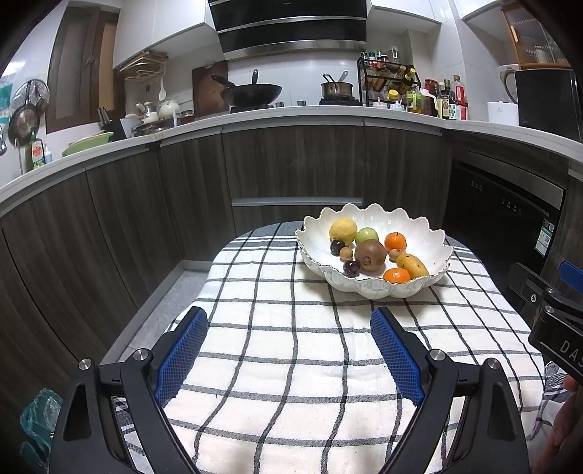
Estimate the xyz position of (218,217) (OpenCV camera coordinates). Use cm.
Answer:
(-34.3, -15.0, 104.0)

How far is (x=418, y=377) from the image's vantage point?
5.8cm

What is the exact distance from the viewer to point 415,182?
0.824 meters

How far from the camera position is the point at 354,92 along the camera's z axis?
1.106m

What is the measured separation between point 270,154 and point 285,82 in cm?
71.7

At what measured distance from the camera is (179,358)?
0.073 metres

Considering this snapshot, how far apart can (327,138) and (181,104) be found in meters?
1.179

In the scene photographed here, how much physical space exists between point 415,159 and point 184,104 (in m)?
1.502

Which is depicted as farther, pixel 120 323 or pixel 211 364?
pixel 120 323

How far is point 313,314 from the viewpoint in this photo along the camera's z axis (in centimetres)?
31.1

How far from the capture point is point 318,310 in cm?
31.6

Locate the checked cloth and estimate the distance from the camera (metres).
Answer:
[292,365], 0.237 metres

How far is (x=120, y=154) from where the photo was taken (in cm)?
67.4

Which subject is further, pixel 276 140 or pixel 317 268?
pixel 276 140

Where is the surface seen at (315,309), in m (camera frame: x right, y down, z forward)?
(0.038, 0.090, 0.318)

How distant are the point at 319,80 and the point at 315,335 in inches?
56.45

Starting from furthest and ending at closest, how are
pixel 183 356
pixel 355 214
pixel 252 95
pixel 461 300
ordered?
1. pixel 252 95
2. pixel 355 214
3. pixel 461 300
4. pixel 183 356

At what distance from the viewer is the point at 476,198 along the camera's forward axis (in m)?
0.576
